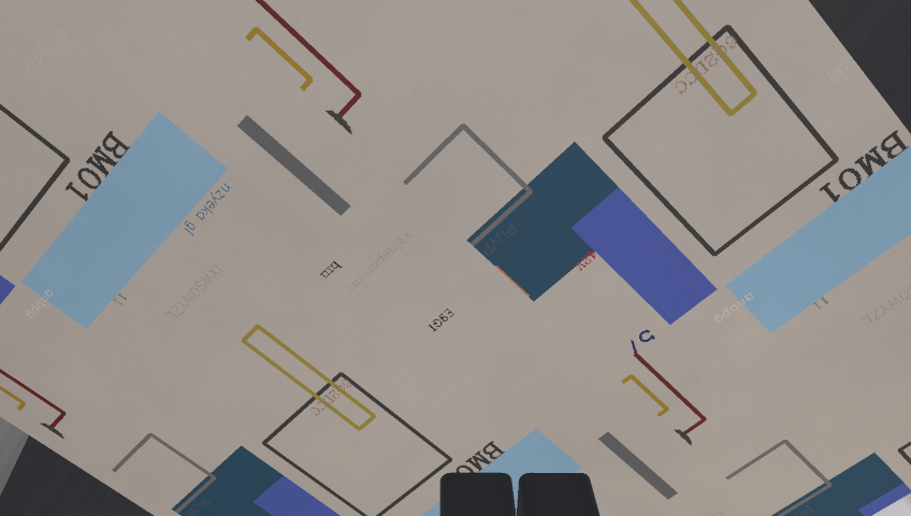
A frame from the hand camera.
Distance from the claw tips to the sheet of paper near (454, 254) is estimated at 3.0 inches.
Centering the claw on point (302, 118) means moving it 1.6 inches to the left and 1.5 inches up.
To be in line with point (162, 409), the fingertips should slide 3.3 inches to the left.
I can touch point (486, 41) with my fingertips by moving 0.0 inches to the left, 2.1 inches up and 3.0 inches forward.
